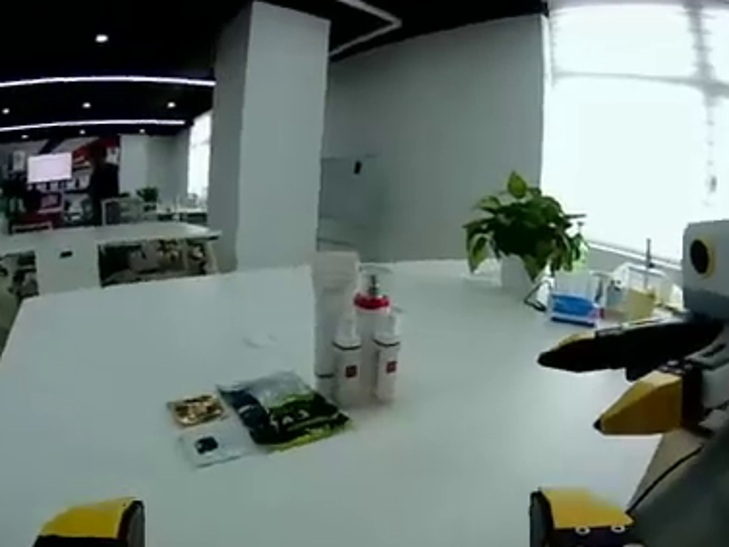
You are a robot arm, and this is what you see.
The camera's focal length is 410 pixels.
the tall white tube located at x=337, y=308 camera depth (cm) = 47.9
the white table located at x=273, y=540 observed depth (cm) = 25.3
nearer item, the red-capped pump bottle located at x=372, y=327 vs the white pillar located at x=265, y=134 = red-capped pump bottle
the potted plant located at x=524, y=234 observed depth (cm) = 115.5
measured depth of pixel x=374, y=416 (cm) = 45.8
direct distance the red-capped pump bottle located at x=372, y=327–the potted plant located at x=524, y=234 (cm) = 83.7
